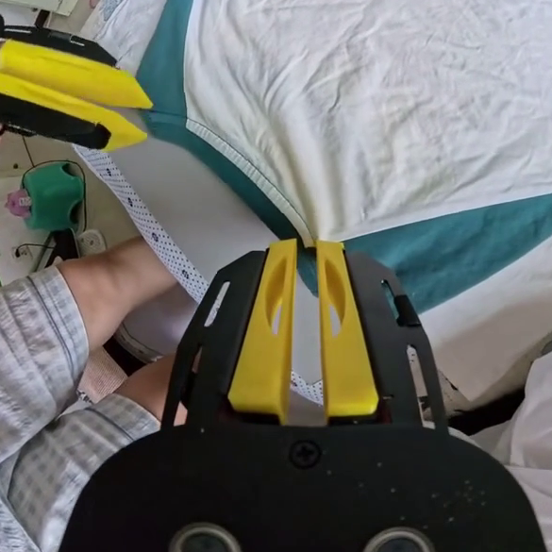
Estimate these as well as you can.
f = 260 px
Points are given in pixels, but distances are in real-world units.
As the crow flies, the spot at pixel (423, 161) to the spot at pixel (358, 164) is 3.9 cm.
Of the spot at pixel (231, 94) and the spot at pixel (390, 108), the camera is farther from the spot at pixel (231, 94).
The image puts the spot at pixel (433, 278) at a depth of 14.4 cm.
